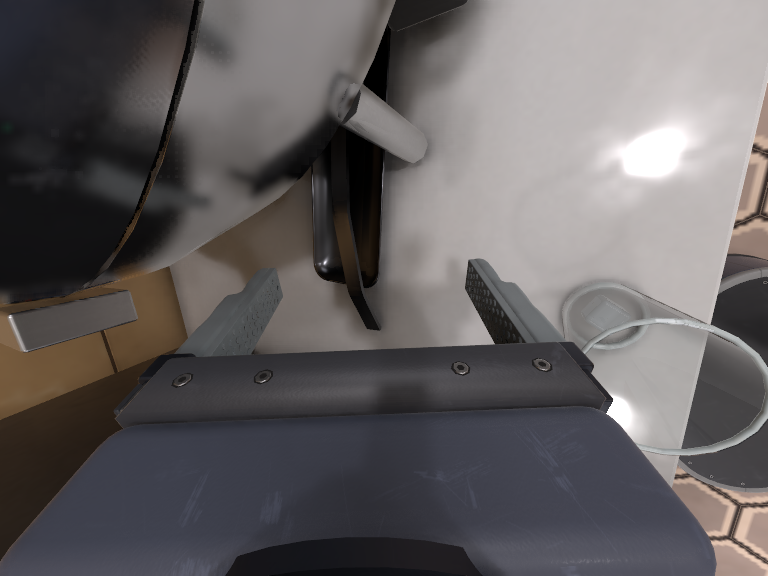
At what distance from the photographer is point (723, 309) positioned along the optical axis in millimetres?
611

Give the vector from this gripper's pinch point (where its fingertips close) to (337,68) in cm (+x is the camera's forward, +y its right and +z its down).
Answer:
(-5.5, -1.2, -8.1)

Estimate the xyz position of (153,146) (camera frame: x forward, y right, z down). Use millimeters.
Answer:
(70, -59, -36)

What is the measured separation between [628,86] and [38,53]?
0.277m

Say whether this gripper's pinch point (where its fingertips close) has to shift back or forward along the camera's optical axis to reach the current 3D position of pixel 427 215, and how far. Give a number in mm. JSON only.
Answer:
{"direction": "forward", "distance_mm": 99}

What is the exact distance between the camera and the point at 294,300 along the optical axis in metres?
0.366

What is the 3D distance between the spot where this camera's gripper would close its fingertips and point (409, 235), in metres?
0.125

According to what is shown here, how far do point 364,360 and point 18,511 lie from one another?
1.005 feet

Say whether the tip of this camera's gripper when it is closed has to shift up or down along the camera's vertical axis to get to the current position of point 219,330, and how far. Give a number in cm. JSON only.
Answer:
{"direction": "down", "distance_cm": 2.3}

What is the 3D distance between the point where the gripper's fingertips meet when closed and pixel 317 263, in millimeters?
170

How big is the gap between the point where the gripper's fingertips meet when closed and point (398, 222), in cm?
13.0

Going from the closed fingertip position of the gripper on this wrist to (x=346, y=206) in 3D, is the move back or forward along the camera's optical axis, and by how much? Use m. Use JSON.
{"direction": "forward", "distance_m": 0.090}

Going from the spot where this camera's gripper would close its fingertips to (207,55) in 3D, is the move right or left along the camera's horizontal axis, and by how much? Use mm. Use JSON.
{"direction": "left", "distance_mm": 34}

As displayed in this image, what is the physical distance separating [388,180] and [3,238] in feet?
0.796

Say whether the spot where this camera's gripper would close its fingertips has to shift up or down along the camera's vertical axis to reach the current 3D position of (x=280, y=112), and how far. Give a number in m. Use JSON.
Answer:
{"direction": "up", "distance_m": 0.053}

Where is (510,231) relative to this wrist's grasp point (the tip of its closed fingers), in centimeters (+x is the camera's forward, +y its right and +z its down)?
(7.2, 11.5, -4.2)

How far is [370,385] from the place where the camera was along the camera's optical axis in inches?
2.62

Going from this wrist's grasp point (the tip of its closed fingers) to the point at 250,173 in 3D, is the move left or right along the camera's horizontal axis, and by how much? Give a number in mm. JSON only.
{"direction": "left", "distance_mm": 44}

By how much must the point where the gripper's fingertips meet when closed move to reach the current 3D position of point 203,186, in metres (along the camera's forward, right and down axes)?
(-0.070, -0.055, -0.029)

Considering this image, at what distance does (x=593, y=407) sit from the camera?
0.205ft
